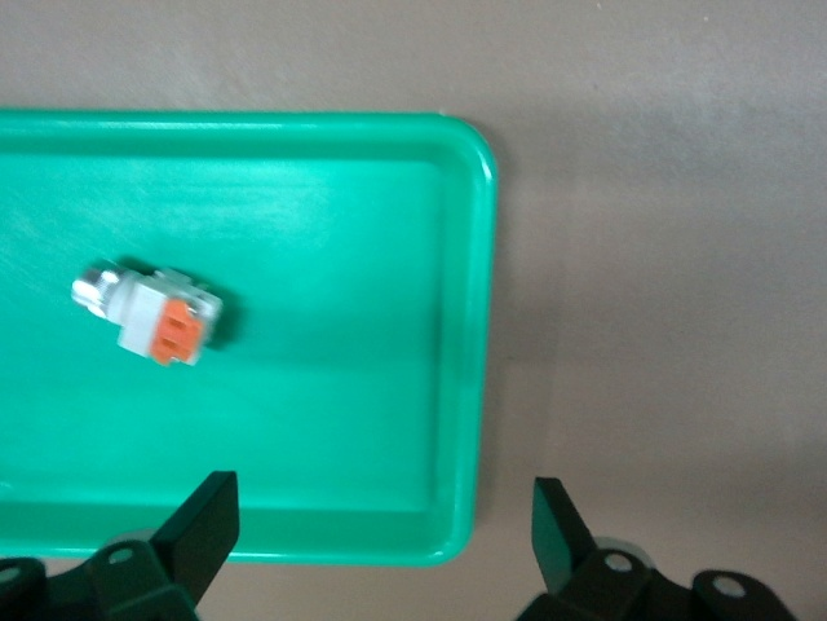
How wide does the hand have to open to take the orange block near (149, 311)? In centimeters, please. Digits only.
4.3
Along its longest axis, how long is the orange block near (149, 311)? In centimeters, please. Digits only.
6.6
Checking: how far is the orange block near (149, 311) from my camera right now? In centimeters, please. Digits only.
23.7
